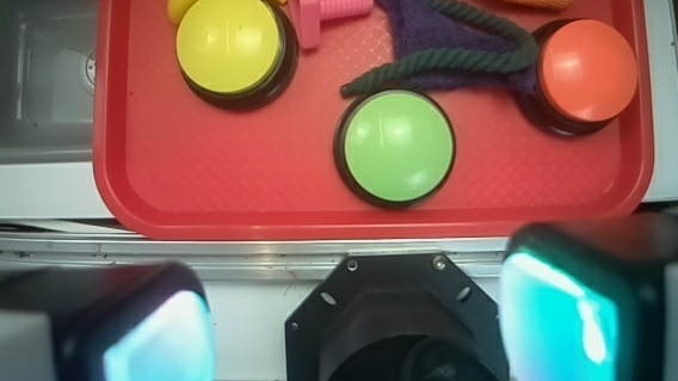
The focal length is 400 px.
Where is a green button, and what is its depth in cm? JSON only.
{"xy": [395, 147], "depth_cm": 26.4}
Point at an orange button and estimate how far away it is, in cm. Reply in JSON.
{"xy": [589, 72], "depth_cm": 26.3}
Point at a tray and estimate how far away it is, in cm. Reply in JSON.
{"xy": [131, 200], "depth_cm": 29.8}
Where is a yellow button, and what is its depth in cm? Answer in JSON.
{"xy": [230, 45], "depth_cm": 27.0}
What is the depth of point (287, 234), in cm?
29.0
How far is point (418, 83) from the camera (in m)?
0.282
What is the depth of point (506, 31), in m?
0.280
